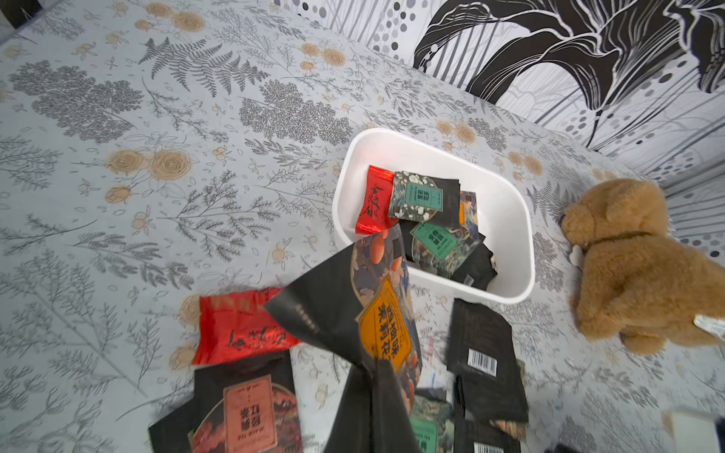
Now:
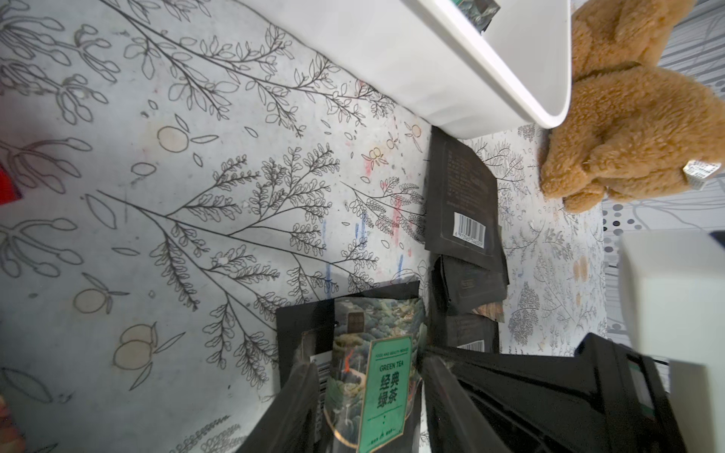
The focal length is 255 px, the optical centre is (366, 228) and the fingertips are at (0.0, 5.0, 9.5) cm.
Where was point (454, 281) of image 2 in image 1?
[469, 395]
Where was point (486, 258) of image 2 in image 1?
[498, 384]
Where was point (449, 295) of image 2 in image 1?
[465, 404]
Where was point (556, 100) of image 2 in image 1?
[523, 285]
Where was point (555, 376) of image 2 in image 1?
out of view
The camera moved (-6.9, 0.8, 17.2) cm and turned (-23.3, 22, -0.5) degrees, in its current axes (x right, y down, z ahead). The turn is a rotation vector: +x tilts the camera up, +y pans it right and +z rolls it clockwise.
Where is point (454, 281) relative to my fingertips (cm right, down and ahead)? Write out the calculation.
Match in image 1: (469, 395)
Lens distortion: small
Without the rotation = (469, 395) rotated by (23.3, -22, 0.5) degrees = (357, 266)
Shift in x = 357 - 454 = -97 px
Pixels from centre = 357 - 366 = -9 px
Depth = (focal length · move right - pixels from centre · move ahead) / shift = (255 · (-6.9) - (-9) · 17.2) / (-97) = (-1759.5 - (-154.8)) / (-97) = -1604.7 / (-97) = 16.5 cm
Right of the camera ≈ 5.7 cm
Down from the camera ≈ 3.2 cm
From the fingertips = (right, down, depth) - fingertips = (5.7, 3.2, 16.5) - (0.0, 5.0, 9.5) = (5.7, -1.8, 7.0) cm
Is that point where the fingertips would close? no
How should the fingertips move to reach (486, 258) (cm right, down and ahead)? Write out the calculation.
Match in image 1: (498, 384)
Lens distortion: small
Without the rotation = (498, 384) rotated by (23.3, -22, 0.5) degrees = (379, 256)
Shift in x = 379 - 486 = -107 px
Pixels from centre = 379 - 366 = 13 px
Depth = (focal length · move right - pixels from centre · move ahead) / shift = (255 · (-6.9) - 13 · 17.2) / (-107) = (-1759.5 - 223.6) / (-107) = -1983.1 / (-107) = 18.5 cm
Right of the camera = (x - centre x) · depth / focal length = (486 - 366) · 18.5 / 255 = 8.7 cm
Down from the camera = (y - centre y) · depth / focal length = (258 - 228) · 18.5 / 255 = 2.2 cm
From the fingertips = (right, down, depth) - fingertips = (8.7, 2.2, 18.5) - (0.0, 5.0, 9.5) = (8.7, -2.8, 9.0) cm
Is that point where the fingertips would close? no
